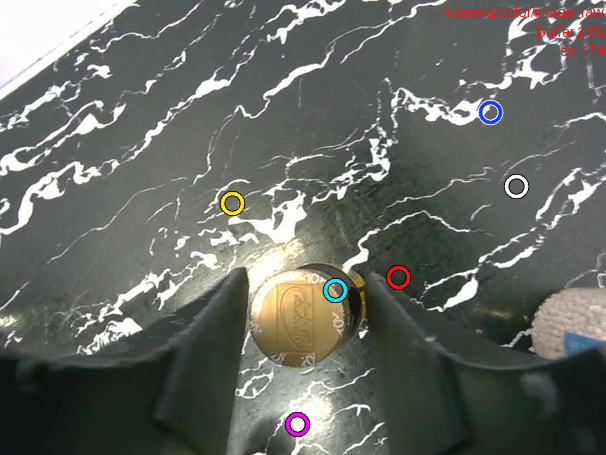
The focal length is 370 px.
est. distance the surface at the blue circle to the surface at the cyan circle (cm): 22
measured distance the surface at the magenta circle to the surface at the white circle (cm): 22
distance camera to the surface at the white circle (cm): 25
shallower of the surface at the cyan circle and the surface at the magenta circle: surface at the cyan circle
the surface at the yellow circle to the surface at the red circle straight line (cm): 13
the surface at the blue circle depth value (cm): 26
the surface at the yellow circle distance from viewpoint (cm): 28
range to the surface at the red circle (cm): 25
